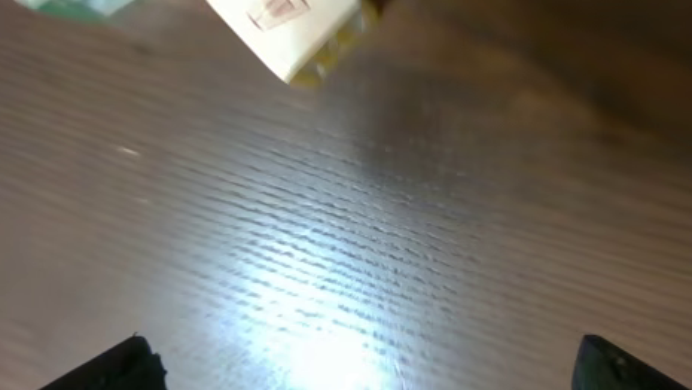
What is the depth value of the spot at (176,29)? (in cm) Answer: 16.7 cm
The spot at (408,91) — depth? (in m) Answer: 0.154 m
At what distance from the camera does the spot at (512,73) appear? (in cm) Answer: 14.6 cm
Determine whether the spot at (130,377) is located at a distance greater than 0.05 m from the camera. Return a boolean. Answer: true
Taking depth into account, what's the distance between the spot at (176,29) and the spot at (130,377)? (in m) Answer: 0.122 m
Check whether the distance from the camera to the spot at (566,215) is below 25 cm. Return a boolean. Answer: true
